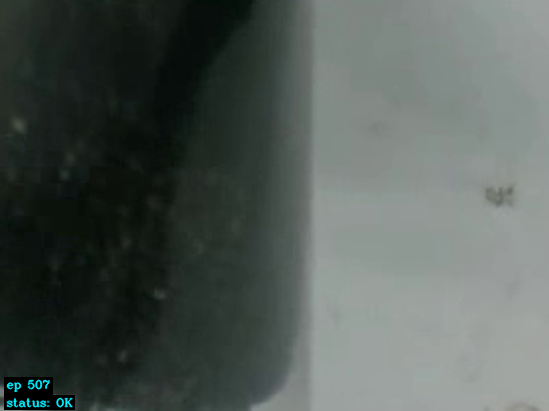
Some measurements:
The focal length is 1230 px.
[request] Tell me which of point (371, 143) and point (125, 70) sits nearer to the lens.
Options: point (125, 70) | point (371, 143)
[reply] point (125, 70)
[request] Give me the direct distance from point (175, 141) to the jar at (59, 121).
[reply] 0.014 meters
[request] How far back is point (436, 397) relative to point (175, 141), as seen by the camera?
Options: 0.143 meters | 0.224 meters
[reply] 0.224 meters
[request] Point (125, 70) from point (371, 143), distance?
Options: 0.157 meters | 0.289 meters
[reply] 0.157 meters
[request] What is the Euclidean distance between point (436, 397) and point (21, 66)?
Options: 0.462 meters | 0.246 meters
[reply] 0.246 meters
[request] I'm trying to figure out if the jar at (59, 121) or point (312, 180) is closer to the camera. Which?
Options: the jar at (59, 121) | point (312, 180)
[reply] the jar at (59, 121)
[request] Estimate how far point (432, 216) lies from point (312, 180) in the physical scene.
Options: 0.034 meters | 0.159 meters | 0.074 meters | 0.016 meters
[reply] 0.034 meters
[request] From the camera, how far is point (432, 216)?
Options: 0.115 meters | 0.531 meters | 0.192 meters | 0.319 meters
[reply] 0.319 meters
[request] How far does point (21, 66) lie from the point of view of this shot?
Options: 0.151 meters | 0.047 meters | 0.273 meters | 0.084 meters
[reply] 0.151 meters
